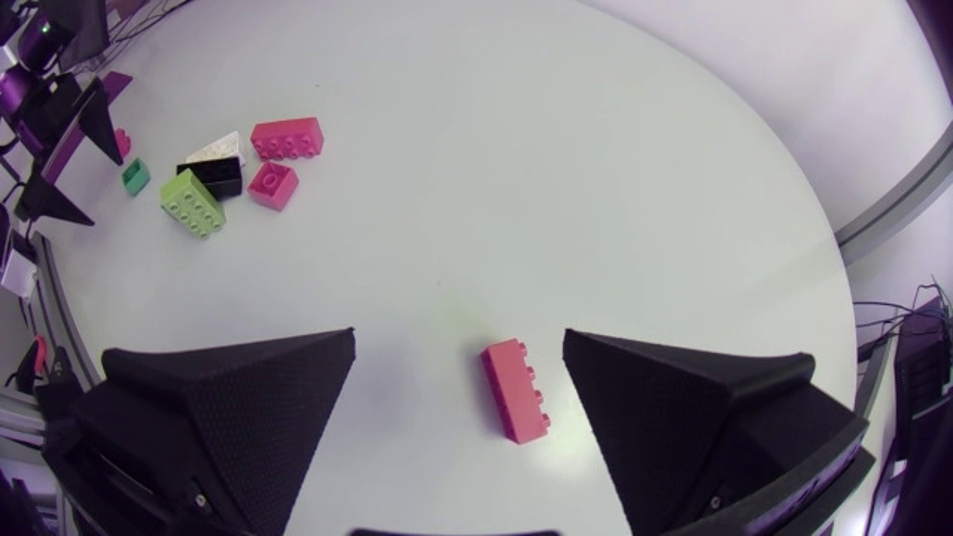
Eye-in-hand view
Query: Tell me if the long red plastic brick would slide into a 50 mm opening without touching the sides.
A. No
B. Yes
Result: B
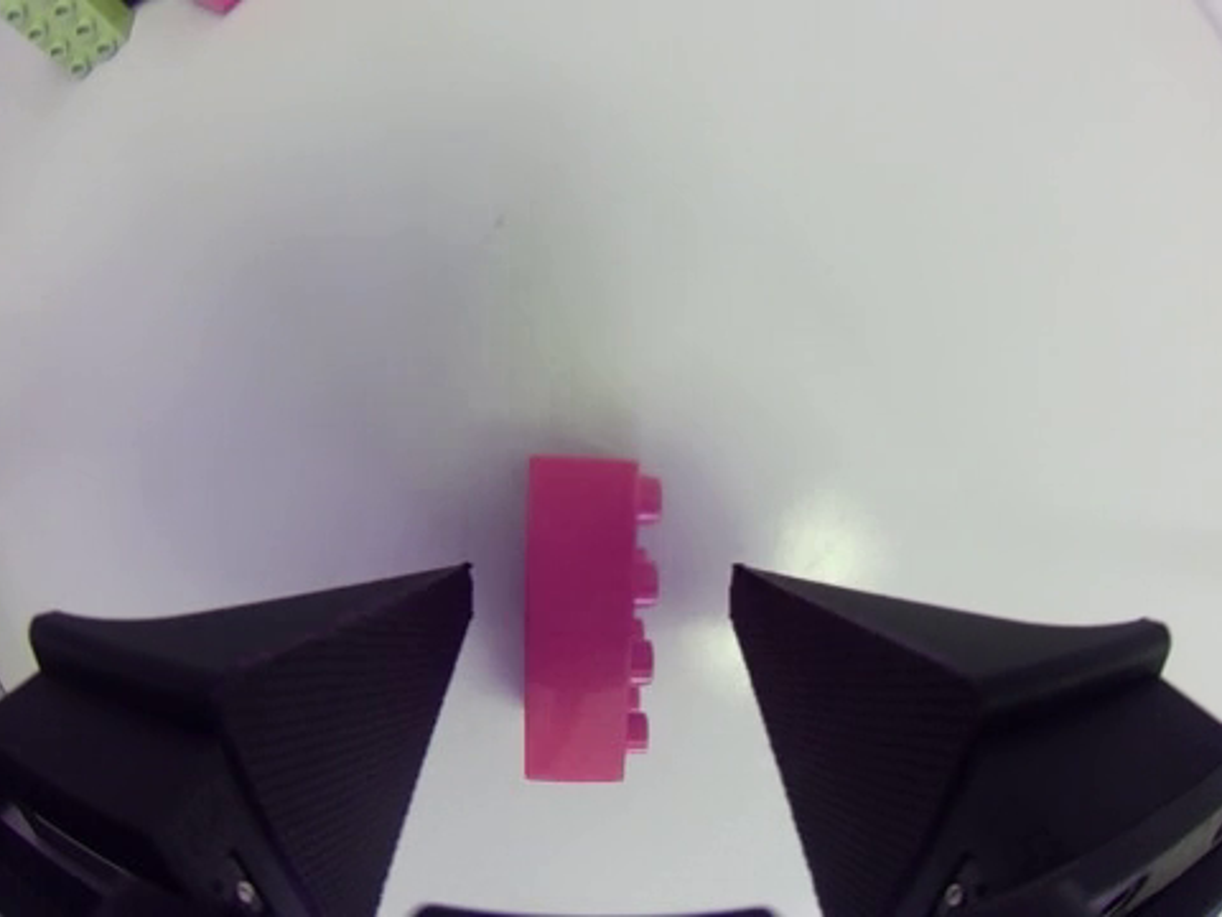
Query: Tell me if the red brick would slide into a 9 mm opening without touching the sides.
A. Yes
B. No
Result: B
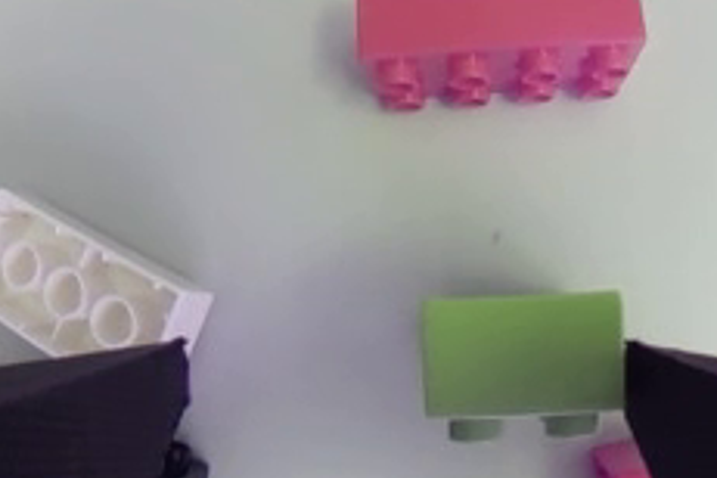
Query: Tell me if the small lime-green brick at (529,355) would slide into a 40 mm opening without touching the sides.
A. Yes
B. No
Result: A
